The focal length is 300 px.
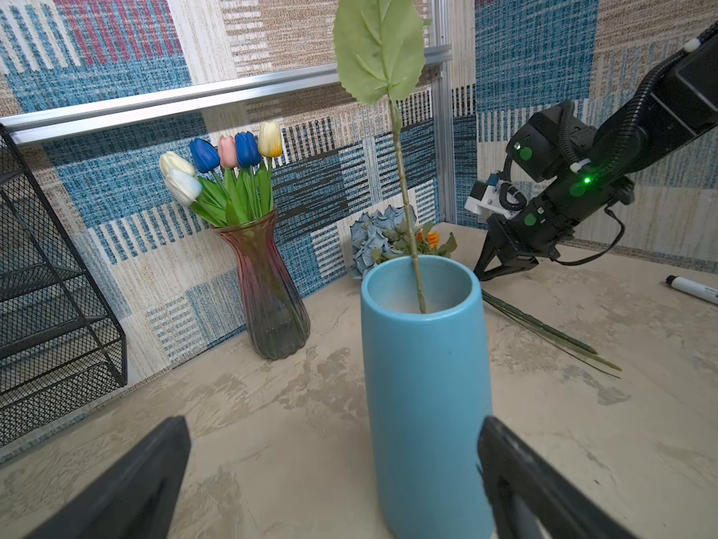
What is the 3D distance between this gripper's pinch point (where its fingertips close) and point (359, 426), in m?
0.288

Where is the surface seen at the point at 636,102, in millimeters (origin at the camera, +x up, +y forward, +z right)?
(149, 308, 263)

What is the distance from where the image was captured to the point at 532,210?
0.423 metres

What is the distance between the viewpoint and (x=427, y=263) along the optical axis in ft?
0.712

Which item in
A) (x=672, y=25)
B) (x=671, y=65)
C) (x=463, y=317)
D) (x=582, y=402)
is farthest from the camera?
(x=672, y=25)

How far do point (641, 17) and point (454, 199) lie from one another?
0.447 metres

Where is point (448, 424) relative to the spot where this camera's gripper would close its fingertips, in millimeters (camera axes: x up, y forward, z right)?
(-37, 88, 60)

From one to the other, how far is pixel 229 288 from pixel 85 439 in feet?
0.931

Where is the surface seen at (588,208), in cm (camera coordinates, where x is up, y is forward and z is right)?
(6.9, 38.4, 27.2)

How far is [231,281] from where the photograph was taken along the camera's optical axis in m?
0.558

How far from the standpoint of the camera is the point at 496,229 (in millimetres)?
444

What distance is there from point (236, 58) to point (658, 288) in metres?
0.730

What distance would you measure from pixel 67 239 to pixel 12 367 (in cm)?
19.5

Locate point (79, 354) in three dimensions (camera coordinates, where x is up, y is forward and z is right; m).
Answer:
(-0.119, 0.417, -0.418)

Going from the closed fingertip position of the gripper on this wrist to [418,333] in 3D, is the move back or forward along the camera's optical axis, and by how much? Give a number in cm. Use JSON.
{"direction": "forward", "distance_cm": 6.8}

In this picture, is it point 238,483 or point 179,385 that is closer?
point 238,483

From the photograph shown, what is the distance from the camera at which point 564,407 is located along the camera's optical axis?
1.141 feet

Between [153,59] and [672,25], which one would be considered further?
[672,25]

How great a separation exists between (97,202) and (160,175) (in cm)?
9.2

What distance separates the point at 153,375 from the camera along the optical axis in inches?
19.27

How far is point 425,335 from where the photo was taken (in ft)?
0.537

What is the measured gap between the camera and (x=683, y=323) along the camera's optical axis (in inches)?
16.72

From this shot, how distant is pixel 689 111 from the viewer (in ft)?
0.942

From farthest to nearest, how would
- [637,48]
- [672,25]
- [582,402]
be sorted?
[637,48] > [672,25] > [582,402]

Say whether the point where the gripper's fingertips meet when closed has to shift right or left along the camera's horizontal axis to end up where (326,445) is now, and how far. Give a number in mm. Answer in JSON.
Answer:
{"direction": "left", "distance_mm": 30}

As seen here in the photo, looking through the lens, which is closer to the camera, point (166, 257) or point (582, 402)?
point (582, 402)

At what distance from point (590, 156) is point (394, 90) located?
277 millimetres
